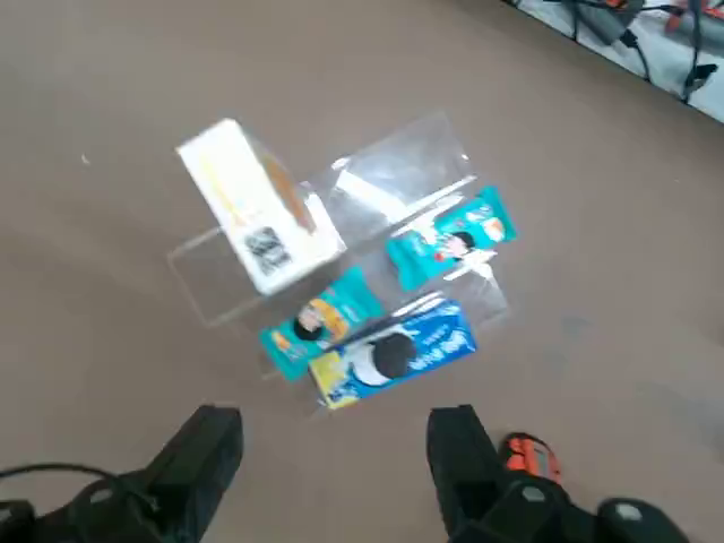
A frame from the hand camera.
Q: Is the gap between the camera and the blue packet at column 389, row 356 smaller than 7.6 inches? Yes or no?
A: No.
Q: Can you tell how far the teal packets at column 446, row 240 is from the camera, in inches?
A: Looking through the camera, the teal packets at column 446, row 240 is about 16.8 inches away.
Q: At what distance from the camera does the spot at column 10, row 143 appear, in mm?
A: The spot at column 10, row 143 has a depth from the camera of 552 millimeters.
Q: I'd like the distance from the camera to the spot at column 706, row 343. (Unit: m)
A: The camera is separated from the spot at column 706, row 343 by 0.562 meters.
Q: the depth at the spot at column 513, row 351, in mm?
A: The depth of the spot at column 513, row 351 is 565 millimeters.
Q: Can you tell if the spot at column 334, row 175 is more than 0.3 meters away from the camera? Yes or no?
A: Yes.
